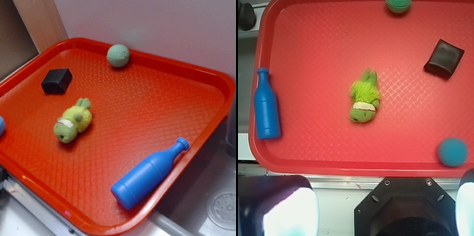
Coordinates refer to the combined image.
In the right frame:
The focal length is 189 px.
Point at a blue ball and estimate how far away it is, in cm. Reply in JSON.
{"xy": [453, 152], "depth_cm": 25.1}
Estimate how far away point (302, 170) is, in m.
0.269
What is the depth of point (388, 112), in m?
0.286
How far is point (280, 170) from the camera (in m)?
0.270
